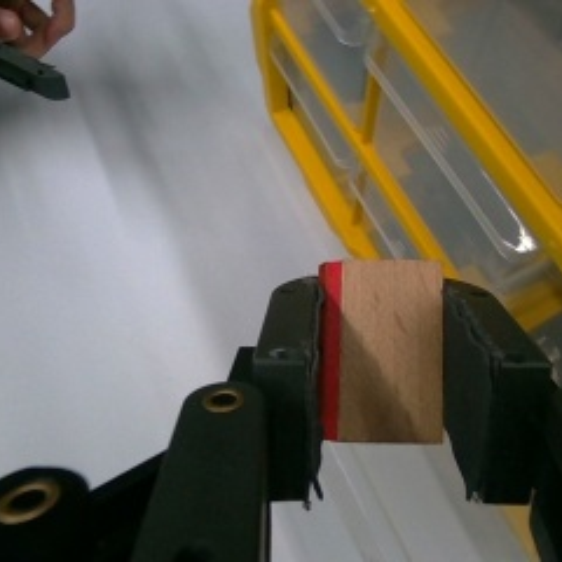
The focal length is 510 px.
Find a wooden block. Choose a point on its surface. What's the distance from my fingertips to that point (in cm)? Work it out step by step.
Where the fingertips would meet: pixel (367, 310), depth ≈ 11.2 cm
Wooden block: pixel (380, 319), depth ≈ 8.1 cm
Ahead = object depth - fingertip depth = 8.1 - 11.2 = -3.1 cm
Right of the fingertips ≈ 0.0 cm
Down from the fingertips ≈ 0.0 cm
Straight-line distance = sqrt(ahead^2 + right^2 + down^2) = sqrt((-3.1)^2 + 0.0^2 + 0.0^2) = 3.1 cm
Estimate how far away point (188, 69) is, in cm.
46.6
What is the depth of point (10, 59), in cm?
30.1
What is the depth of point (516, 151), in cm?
17.6
